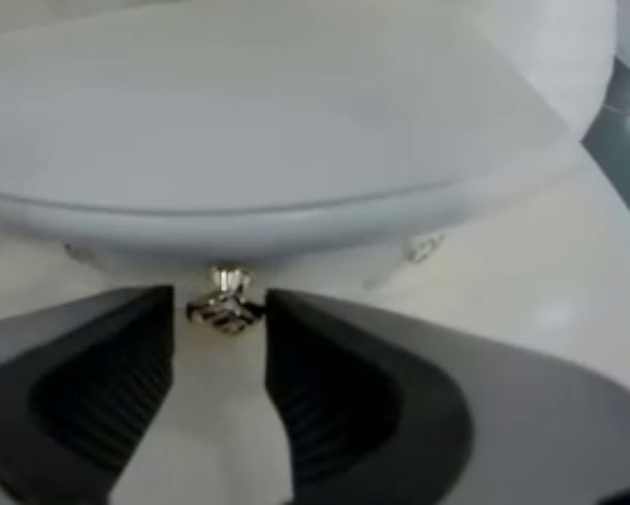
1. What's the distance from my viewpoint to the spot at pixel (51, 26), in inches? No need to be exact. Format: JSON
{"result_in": 5}
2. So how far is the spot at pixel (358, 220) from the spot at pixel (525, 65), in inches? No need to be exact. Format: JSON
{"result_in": 5}
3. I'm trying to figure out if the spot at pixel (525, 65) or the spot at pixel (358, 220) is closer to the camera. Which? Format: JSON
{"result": "spot at pixel (358, 220)"}
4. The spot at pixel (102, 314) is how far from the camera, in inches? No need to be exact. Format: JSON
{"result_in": 3}
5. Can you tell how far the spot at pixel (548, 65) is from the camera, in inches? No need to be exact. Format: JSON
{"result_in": 5}
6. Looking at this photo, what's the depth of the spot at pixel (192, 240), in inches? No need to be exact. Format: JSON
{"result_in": 3}
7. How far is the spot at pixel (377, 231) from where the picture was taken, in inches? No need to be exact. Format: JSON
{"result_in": 3}
